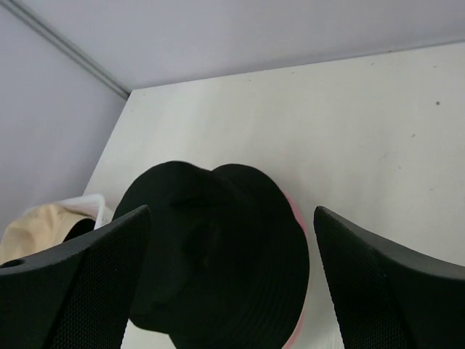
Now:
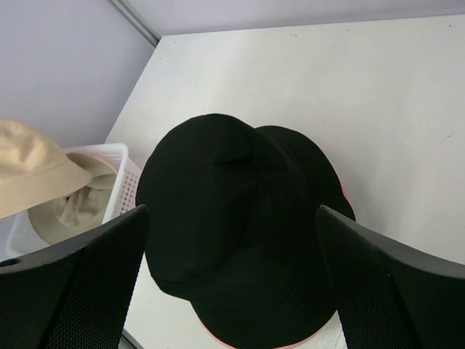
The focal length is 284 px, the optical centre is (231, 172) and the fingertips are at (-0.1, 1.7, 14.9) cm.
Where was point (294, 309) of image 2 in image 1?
[260, 328]
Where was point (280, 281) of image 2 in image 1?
[242, 302]
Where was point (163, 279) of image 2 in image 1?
[135, 313]
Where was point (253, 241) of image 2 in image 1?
[210, 268]
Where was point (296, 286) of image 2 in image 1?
[258, 306]
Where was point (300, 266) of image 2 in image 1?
[259, 286]
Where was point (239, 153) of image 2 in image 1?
[191, 194]
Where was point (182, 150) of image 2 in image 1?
[144, 196]
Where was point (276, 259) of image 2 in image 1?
[234, 281]
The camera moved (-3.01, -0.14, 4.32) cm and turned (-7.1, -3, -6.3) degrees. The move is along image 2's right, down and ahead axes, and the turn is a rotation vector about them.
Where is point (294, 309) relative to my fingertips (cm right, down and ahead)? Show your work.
Same point in image 1: (260, 328)
Lens distortion: small
With the camera's turn undone = (260, 328) rotated by (7.1, 3, 6.3) degrees = (258, 288)
Shift in x = 258 - 294 = -36 px
Pixels from centre = 258 - 231 = 27 px
Depth = (focal length · move right - pixels from centre · move ahead) / shift = (284 · (-3.01) - 27 · 4.32) / (-36) = (-854.84 - 116.64) / (-36) = -971.48 / (-36) = 27.0 cm
Right of the camera ≈ 6.1 cm
Down from the camera ≈ 13.3 cm
Offset = (right, down, depth) - fingertips = (6.1, 13.3, 27.0) - (-0.1, 1.7, 14.9) = (6.2, 11.6, 12.1) cm
Between the fingers? no
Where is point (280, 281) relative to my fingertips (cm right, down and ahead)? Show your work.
Same point in image 1: (242, 302)
Lens distortion: small
With the camera's turn undone = (242, 302) rotated by (7.1, 3, 6.3) degrees = (244, 263)
Shift in x = 244 - 280 = -36 px
Pixels from centre = 244 - 231 = 13 px
Depth = (focal length · move right - pixels from centre · move ahead) / shift = (284 · (-3.01) - 13 · 4.32) / (-36) = (-854.84 - 56.16) / (-36) = -911 / (-36) = 25.3 cm
Right of the camera = (x - centre x) · depth / focal length = (280 - 231) · 25.3 / 284 = 4.4 cm
Down from the camera = (y - centre y) · depth / focal length = (281 - 172) · 25.3 / 284 = 9.7 cm
Offset = (right, down, depth) - fingertips = (4.4, 9.7, 25.3) - (-0.1, 1.7, 14.9) = (4.5, 8.0, 10.4) cm
Between the fingers? no
